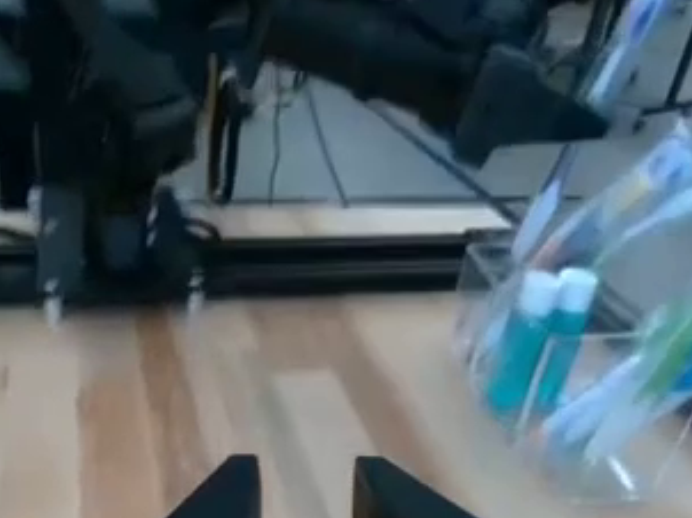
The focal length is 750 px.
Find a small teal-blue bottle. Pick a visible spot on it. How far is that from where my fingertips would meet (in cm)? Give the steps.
Where the fingertips would meet: at (310, 484), depth ≈ 10.9 cm
Small teal-blue bottle: at (523, 335), depth ≈ 45.8 cm
Ahead = object depth - fingertip depth = 45.8 - 10.9 = 34.9 cm
Right of the fingertips ≈ 16.6 cm
Down from the fingertips ≈ -3.2 cm
Straight-line distance = √(ahead² + right² + down²) = √(34.9² + 16.6² + (-3.2)²) = 38.8 cm
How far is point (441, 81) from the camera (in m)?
0.391
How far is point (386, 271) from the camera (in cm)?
62.6
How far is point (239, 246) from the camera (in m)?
0.634
